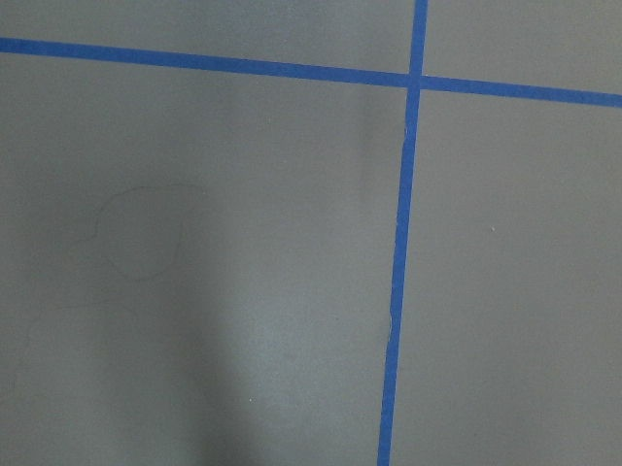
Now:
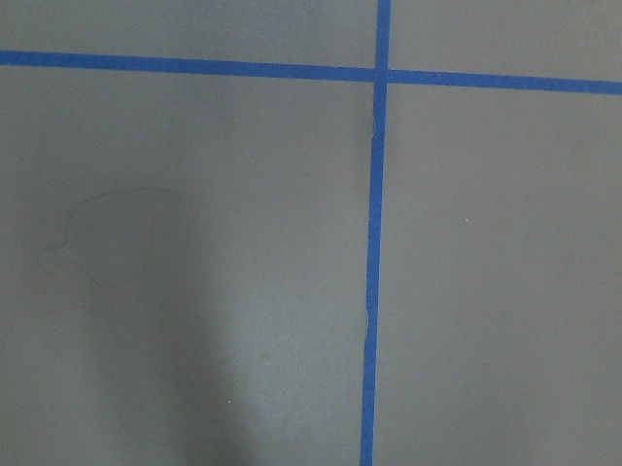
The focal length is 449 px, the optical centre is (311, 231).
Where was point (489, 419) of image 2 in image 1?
[506, 427]
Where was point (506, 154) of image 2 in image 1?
[535, 165]
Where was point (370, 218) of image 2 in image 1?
[398, 223]
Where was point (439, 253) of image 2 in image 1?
[464, 261]
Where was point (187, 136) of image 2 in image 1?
[220, 134]
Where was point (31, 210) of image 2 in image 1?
[63, 202]
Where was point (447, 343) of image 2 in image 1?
[468, 350]
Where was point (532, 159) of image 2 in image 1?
[559, 171]
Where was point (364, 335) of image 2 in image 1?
[387, 339]
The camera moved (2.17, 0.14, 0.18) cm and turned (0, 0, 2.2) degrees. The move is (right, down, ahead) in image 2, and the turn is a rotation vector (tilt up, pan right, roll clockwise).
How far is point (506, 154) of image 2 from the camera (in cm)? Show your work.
Same point in image 1: (535, 165)
Lens distortion: small
With the camera's turn undone = (535, 165) rotated by (0, 0, -2.2) degrees = (532, 156)
Disparity in x = 532 - 506 = 26 px
Pixels from centre = 532 - 311 = 221 px
Depth = (focal length * move right - pixels from centre * move ahead) / disparity = (449 * 2.17 - 221 * 0.18) / 26 = (974.33 - 39.78) / 26 = 934.55 / 26 = 35.9 cm
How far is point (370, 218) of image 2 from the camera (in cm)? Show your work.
Same point in image 1: (398, 223)
Lens distortion: small
With the camera's turn undone = (398, 223) rotated by (0, 0, -2.2) degrees = (398, 220)
Disparity in x = 398 - 370 = 28 px
Pixels from centre = 398 - 311 = 87 px
Depth = (focal length * move right - pixels from centre * move ahead) / disparity = (449 * 2.17 - 87 * 0.18) / 28 = (974.33 - 15.66) / 28 = 958.67 / 28 = 34.2 cm
